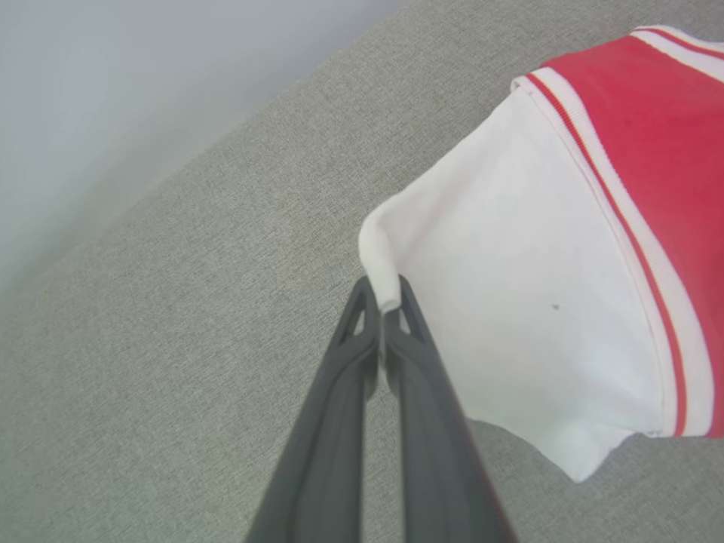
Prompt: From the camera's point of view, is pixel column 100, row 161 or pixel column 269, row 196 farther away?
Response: Pixel column 100, row 161, by depth.

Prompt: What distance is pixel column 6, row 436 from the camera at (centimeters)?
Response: 25 cm from the camera.

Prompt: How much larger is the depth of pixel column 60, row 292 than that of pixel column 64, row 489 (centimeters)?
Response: About 4 cm.

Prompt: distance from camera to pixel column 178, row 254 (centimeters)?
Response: Depth: 25 cm.

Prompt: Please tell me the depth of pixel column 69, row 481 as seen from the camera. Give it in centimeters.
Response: The camera is 23 cm from pixel column 69, row 481.

